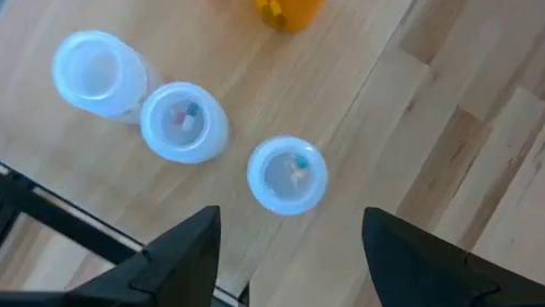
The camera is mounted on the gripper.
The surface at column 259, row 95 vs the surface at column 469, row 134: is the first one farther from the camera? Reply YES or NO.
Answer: NO
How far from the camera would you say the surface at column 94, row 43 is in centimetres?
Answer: 13.9 centimeters
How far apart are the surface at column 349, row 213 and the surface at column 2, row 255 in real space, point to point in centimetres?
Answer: 34.7 centimeters
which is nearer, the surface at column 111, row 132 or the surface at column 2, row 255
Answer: the surface at column 111, row 132
